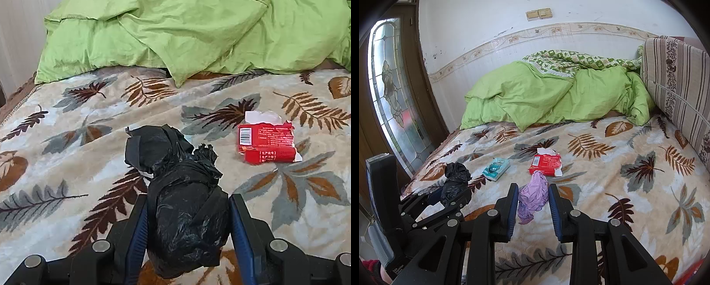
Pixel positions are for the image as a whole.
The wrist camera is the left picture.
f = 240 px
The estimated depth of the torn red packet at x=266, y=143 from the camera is 32.7 centimetres.
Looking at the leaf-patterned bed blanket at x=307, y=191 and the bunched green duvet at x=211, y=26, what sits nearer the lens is the leaf-patterned bed blanket.
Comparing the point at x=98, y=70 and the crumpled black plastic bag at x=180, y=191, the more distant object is the point at x=98, y=70.
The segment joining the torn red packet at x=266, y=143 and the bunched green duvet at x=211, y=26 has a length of 32.9 centimetres.
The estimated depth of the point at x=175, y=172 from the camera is 11.1 centimetres.
